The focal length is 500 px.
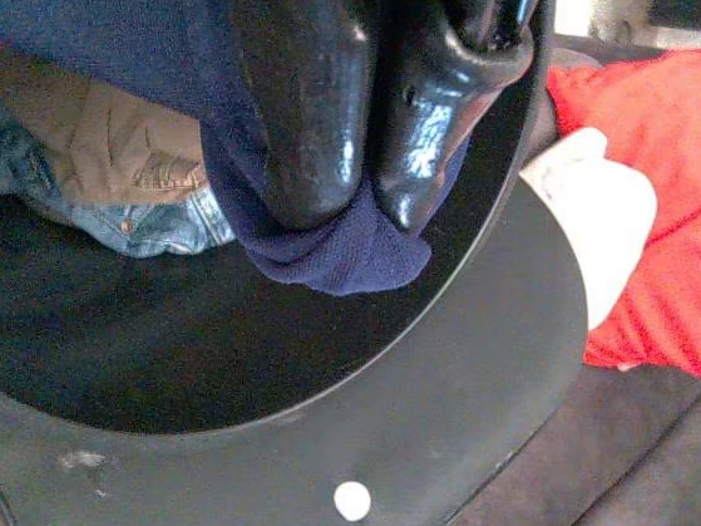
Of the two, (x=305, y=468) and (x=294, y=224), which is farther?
(x=305, y=468)

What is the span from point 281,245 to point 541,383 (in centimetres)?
30.3

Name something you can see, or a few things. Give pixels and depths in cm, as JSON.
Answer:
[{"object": "brown garment", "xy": [109, 150], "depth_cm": 30.7}]

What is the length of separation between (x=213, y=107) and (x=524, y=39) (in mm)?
52

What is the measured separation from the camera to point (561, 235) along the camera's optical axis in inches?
14.96

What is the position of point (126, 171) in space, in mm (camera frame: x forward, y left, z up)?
(314, 142, 58)

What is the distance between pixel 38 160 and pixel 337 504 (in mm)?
274

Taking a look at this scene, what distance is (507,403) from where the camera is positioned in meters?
0.320

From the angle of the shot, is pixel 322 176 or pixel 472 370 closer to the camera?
pixel 322 176

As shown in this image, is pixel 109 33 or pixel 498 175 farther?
pixel 498 175

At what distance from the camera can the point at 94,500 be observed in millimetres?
222

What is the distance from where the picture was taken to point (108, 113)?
0.296m

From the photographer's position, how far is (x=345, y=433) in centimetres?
27.5

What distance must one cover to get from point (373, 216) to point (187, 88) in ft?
0.145

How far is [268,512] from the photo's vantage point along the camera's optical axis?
0.248m

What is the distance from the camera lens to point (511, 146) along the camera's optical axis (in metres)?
0.248

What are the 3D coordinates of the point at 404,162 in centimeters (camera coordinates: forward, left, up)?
(7.0, -0.8, 1.4)

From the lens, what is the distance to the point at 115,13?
0.094 m
